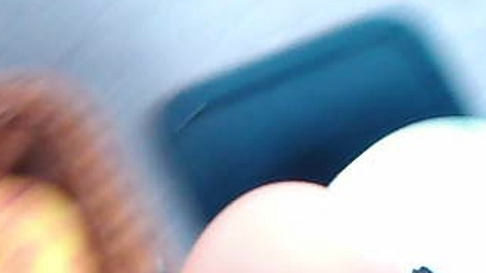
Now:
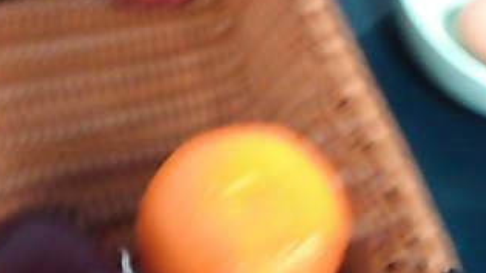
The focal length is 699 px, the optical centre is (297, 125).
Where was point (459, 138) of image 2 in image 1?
out of view
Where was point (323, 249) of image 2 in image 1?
out of view
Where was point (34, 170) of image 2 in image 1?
out of view
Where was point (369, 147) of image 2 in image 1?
out of view
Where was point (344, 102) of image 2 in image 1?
out of view
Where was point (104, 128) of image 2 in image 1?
out of view
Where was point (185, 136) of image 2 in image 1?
out of view
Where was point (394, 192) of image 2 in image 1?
out of view
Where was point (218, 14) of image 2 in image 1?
out of view
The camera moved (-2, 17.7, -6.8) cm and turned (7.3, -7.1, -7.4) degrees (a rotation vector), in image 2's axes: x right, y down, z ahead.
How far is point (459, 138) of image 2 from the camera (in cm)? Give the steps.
In image 1: out of view, so can't triangulate
Estimated depth ≈ 35.2 cm
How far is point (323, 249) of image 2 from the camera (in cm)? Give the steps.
In image 1: out of view, so can't triangulate
Estimated depth ≈ 24.3 cm
